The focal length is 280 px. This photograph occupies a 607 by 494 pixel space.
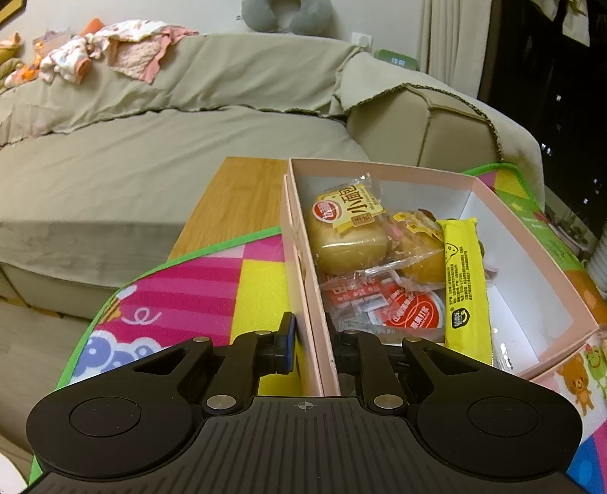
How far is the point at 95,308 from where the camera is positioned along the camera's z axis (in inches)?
20.86

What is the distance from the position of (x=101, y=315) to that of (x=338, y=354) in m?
0.17

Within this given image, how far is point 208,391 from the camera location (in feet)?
0.20

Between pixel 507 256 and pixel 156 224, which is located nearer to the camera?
pixel 507 256

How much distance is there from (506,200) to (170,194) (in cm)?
56.6

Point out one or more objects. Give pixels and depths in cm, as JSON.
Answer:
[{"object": "sofa", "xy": [151, 160], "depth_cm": 50.0}, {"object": "wrapped bun", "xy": [347, 231], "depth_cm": 17.8}, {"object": "long yellow snack bar", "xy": [464, 288], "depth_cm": 15.0}, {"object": "red-labelled sachet", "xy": [410, 313], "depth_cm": 17.6}, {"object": "pink cardboard box", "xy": [493, 201], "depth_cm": 22.1}]

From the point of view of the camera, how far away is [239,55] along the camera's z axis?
74.4 cm

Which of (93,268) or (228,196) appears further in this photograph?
(93,268)

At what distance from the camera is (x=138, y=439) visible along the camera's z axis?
4.2cm

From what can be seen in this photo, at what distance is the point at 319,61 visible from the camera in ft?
2.52

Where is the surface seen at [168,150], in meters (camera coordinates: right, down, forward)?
(-0.290, -0.213, 0.529)

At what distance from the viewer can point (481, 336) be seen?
0.13 m

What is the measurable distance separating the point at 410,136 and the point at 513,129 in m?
0.19

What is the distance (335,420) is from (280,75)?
95.1 cm

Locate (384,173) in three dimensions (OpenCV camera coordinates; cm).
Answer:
(6.8, -6.6, 23.0)

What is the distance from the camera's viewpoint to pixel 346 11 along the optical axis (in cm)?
81.2

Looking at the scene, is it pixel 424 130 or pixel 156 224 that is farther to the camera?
pixel 156 224

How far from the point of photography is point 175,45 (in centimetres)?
69.0
